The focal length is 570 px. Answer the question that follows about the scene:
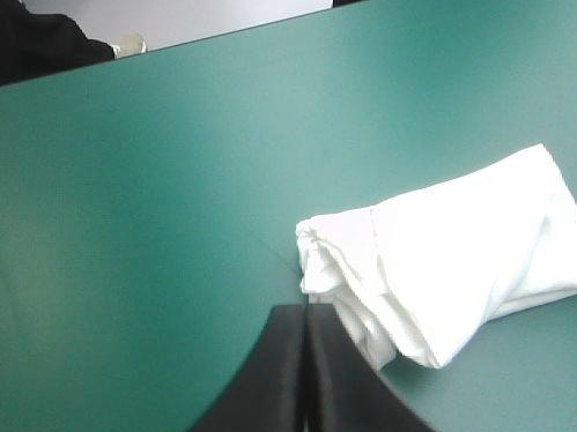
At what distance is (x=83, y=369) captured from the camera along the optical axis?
46.1 centimetres

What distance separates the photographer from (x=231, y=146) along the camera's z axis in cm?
54.2

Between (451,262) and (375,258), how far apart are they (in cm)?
5.4

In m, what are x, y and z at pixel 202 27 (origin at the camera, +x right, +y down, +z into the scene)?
(-0.246, -0.545, 1.635)

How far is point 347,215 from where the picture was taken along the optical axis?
1.499ft

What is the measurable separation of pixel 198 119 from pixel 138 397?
259 millimetres

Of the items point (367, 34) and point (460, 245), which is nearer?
point (460, 245)

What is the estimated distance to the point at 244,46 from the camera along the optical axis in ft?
1.945

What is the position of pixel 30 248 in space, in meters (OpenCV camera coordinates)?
(-0.225, 0.028, 0.509)

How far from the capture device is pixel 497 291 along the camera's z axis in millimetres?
413

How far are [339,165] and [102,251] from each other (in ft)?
0.733

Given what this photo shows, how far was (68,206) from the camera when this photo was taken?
525 millimetres

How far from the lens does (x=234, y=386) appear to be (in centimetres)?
8.6

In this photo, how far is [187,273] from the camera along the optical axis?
0.490m

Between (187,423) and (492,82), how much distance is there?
1.356 ft

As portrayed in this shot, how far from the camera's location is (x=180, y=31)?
163.4cm

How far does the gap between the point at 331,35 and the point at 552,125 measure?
235mm

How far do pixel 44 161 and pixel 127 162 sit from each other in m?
0.079

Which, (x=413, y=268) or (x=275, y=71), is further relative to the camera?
(x=275, y=71)

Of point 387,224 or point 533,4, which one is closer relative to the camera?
point 387,224

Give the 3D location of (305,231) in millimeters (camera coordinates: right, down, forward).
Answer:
(14, 13, 465)
